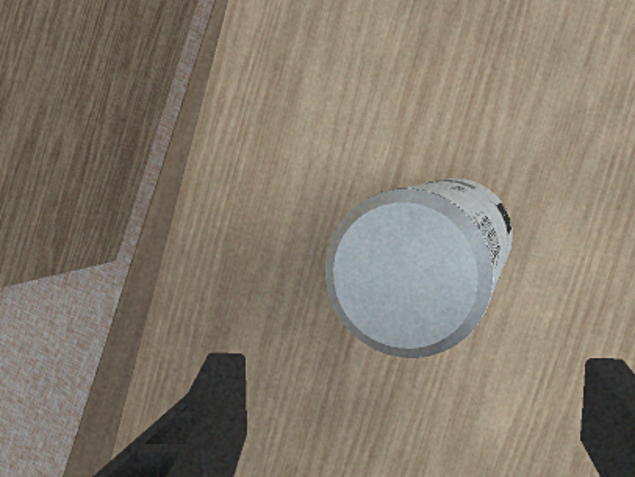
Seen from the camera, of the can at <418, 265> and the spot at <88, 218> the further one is the spot at <88, 218>.
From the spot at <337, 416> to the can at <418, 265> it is 0.179 m.
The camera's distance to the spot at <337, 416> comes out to 0.379 m.
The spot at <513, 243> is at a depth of 0.342 m.
